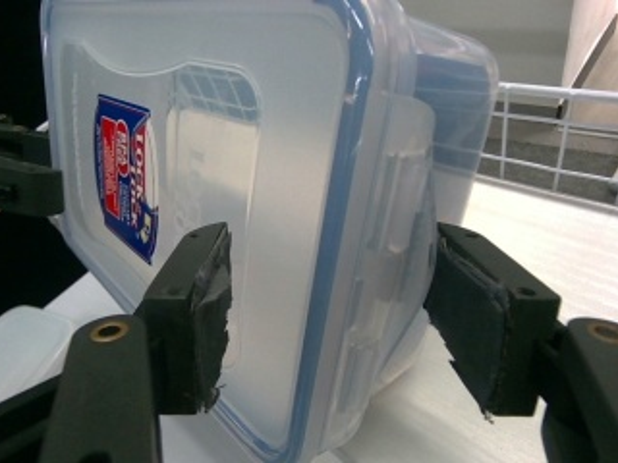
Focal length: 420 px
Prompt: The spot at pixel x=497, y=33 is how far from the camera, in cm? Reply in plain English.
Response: Measured from the camera, the spot at pixel x=497, y=33 is 145.1 centimetres away.

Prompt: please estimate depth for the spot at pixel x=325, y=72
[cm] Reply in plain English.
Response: The spot at pixel x=325, y=72 has a depth from the camera of 9.0 centimetres.

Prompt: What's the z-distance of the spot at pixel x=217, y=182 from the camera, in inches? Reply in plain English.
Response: In this image, the depth of the spot at pixel x=217, y=182 is roughly 5.9 inches.

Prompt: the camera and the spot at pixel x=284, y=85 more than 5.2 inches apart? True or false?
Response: False

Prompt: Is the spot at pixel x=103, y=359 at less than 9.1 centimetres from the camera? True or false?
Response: True

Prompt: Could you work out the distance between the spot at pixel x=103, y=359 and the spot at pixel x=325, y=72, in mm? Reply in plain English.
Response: From the spot at pixel x=103, y=359 to the spot at pixel x=325, y=72 it is 70 millimetres.

